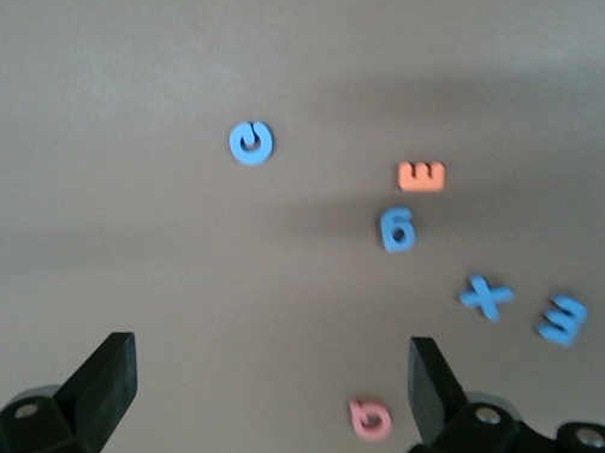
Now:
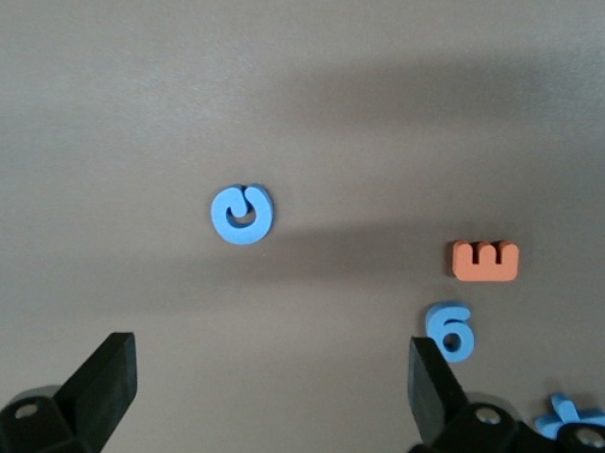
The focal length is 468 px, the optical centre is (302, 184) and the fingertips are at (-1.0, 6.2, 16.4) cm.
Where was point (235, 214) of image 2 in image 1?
[246, 142]
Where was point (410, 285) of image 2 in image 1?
[369, 194]
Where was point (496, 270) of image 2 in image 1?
[428, 184]
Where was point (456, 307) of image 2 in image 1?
[401, 210]
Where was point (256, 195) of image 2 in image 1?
[262, 129]
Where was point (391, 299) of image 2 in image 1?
[355, 204]
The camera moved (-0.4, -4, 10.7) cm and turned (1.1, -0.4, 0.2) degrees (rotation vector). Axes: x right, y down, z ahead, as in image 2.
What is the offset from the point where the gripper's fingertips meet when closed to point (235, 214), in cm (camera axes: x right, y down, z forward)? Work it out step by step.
In image 1: (246, 142)
Lens distortion: small
With the camera's turn undone = (246, 142) rotated by (-1.1, 0.4, -0.2) degrees = (249, 151)
Parallax in y = 151 - 214 = -63 px
Pixels from centre = 151 - 184 = -33 px
Depth = (focal length × move down - pixels from centre × move ahead) / parallax = (468 × (-4) - (-33) × 10.7) / (-63) = (-1872 - (-353.1)) / (-63) = -1518.9 / (-63) = 24.1 cm
Right of the camera = (x - centre x) × depth / focal length = (235 - 302) × 24.1 / 468 = -3.5 cm
Down from the camera = (y - centre y) × depth / focal length = (214 - 184) × 24.1 / 468 = 1.5 cm
Offset = (right, down, depth) - fingertips = (-3.5, 1.5, 24.1) - (-1.0, 6.2, 16.4) = (-2.5, -4.7, 7.7) cm
Would closing now pinch that exact spot? no
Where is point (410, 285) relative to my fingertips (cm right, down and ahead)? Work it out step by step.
In image 1: (369, 194)
Lens distortion: small
With the camera's turn undone = (369, 194) rotated by (-1.1, 0.4, -0.2) degrees = (372, 203)
Parallax in y = 203 - 285 = -82 px
Pixels from centre = 203 - 184 = 19 px
Depth = (focal length × move down - pixels from centre × move ahead) / parallax = (468 × (-4) - 19 × 10.7) / (-82) = (-1872 - 203.3) / (-82) = -2075.3 / (-82) = 25.3 cm
Right of the camera = (x - centre x) × depth / focal length = (410 - 302) × 25.3 / 468 = 5.8 cm
Down from the camera = (y - centre y) × depth / focal length = (285 - 184) × 25.3 / 468 = 5.5 cm
Offset = (right, down, depth) - fingertips = (5.8, 5.5, 25.3) - (-1.0, 6.2, 16.4) = (6.8, -0.7, 8.9) cm
Would closing now pinch that exact spot? no
